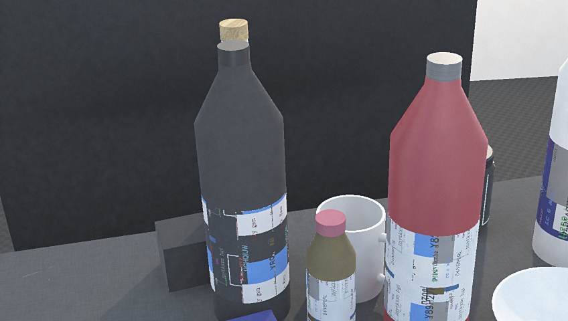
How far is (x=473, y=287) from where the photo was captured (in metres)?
0.834

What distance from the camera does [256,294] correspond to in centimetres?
75.7

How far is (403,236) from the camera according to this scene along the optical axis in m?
0.675

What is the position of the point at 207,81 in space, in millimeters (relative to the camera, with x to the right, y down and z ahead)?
(-134, -137, 1255)

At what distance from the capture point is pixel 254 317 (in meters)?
0.745

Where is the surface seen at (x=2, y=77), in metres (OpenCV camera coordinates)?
(-0.461, -0.135, 1.178)

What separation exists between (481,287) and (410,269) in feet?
0.617

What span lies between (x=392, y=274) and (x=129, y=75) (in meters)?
0.682

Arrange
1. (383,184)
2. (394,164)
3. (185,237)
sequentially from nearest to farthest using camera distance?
(394,164) < (185,237) < (383,184)

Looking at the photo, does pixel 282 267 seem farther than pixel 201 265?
No

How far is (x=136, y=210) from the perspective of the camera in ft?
4.411

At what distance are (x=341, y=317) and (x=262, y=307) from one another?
0.088m

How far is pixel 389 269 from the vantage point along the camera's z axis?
0.713m

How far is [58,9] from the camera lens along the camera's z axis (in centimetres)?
114.6

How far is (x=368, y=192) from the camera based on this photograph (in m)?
1.436

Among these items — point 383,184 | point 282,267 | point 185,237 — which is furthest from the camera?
point 383,184

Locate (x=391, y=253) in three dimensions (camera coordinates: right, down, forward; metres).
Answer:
(0.105, 0.090, 0.701)

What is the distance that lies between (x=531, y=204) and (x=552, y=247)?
0.453ft

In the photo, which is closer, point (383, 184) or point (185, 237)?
point (185, 237)

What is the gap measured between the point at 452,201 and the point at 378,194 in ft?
2.635

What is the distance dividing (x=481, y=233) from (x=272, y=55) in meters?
0.511

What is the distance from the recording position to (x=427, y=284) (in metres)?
0.685
